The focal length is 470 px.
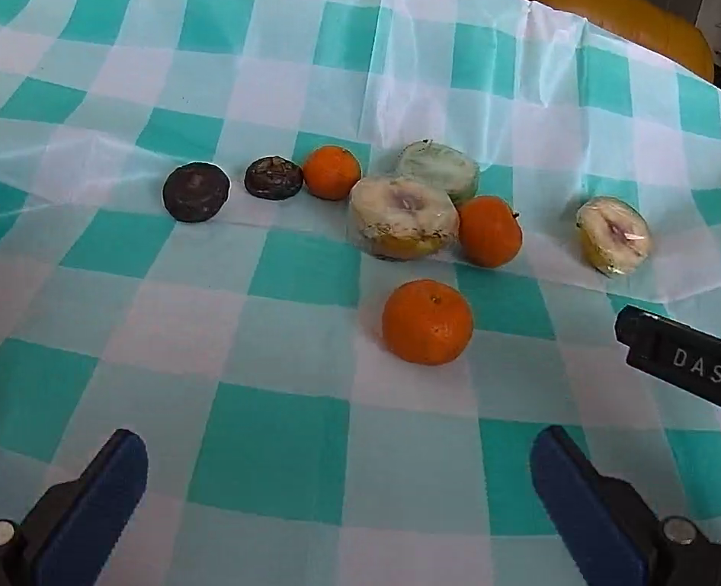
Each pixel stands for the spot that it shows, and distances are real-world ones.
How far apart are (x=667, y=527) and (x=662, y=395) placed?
8.03 inches

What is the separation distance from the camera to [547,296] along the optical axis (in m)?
0.276

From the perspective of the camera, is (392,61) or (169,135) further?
(392,61)

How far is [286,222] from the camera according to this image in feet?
0.940

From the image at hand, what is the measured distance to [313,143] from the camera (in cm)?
33.8

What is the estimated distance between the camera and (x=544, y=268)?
30.0 cm

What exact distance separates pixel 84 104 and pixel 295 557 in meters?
0.327

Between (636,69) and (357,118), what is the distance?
0.252 m

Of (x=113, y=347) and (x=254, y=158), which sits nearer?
(x=113, y=347)

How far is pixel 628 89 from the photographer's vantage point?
32.9cm

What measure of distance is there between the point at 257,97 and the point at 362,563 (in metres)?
0.319

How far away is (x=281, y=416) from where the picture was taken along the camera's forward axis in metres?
0.183

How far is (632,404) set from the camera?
21.8cm

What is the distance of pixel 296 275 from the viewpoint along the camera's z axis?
25.0 centimetres

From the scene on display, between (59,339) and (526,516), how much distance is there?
0.219 metres

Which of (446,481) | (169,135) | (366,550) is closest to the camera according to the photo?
(366,550)

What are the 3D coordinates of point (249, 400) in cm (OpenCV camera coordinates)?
(-4.5, 4.4, 18.5)

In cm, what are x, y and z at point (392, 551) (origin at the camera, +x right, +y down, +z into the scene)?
(1.2, 9.0, 14.7)

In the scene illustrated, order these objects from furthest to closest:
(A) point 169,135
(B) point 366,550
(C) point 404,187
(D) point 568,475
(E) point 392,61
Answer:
1. (E) point 392,61
2. (A) point 169,135
3. (C) point 404,187
4. (B) point 366,550
5. (D) point 568,475

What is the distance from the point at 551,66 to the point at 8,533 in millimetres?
420

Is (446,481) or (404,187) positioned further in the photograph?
(404,187)

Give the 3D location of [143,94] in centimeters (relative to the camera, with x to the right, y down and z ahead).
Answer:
(-16.6, -15.4, 31.3)

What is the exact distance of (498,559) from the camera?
0.487 feet
